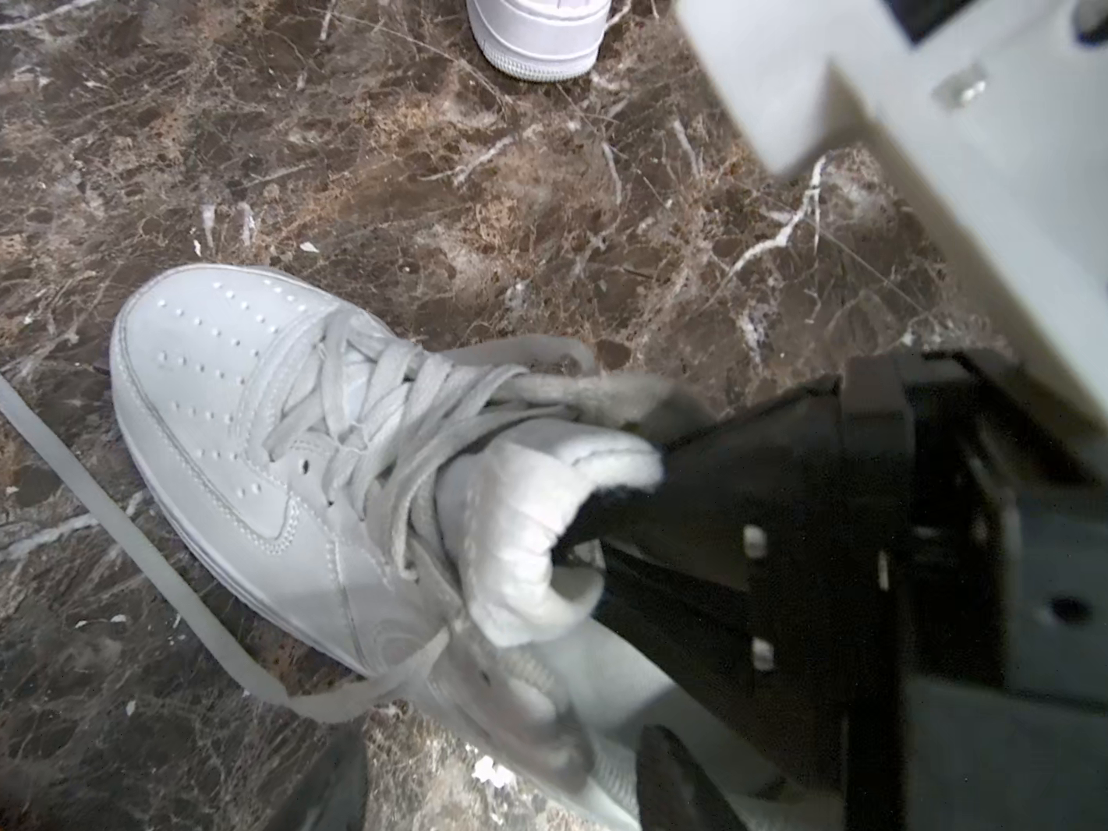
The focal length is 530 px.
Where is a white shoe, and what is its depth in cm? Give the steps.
Position in the image: (539, 37)
Endpoints: (476, 40), (601, 40)
Size in pixels = 601 - 476 = 125 px
Real size ~ 7.1 cm
Depth = focal length * real size / size in pixels = 530 * 7.1 / 125 = 30.1 cm
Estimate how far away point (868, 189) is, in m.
0.325
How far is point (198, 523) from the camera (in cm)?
17.4
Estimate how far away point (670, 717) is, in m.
0.122
